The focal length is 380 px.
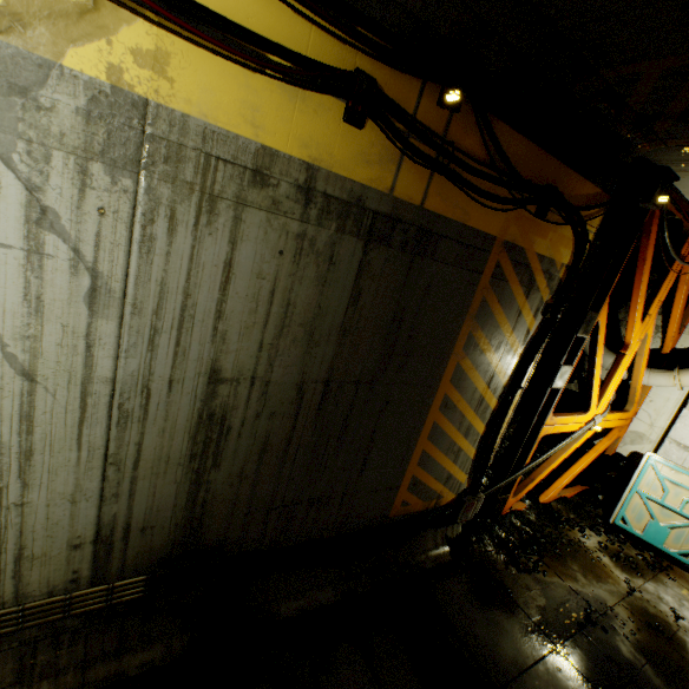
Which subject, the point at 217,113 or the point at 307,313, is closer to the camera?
the point at 217,113

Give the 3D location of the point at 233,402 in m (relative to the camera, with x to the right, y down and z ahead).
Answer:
(-1.11, 0.59, 3.76)

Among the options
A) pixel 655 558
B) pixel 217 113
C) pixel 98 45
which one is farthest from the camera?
pixel 655 558

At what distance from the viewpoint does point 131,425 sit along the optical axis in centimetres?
333

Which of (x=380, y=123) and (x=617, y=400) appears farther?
(x=617, y=400)

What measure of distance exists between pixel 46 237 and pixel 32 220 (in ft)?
0.41

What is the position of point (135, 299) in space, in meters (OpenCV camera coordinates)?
(-1.64, -0.35, 2.96)

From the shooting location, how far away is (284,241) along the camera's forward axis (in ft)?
11.1

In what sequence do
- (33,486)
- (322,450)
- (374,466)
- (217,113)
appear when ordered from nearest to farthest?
(217,113), (33,486), (322,450), (374,466)

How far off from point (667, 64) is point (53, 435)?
631 cm

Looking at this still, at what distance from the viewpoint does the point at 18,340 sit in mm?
2687

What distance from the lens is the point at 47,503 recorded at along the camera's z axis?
3.22 m

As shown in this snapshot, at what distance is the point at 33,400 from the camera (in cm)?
288

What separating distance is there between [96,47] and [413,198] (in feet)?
9.03

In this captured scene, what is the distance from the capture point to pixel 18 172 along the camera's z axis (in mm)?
2361

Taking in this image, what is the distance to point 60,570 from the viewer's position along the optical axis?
352cm

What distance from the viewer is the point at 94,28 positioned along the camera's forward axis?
2.29 m

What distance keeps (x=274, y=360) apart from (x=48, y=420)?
1.88m

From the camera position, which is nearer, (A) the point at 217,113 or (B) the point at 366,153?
(A) the point at 217,113

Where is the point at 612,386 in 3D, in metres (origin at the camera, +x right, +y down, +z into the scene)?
(6.05, 0.96, 8.53)

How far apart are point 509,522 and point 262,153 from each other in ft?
27.9

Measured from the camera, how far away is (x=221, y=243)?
10.3ft

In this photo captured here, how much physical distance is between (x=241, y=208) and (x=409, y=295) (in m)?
2.13
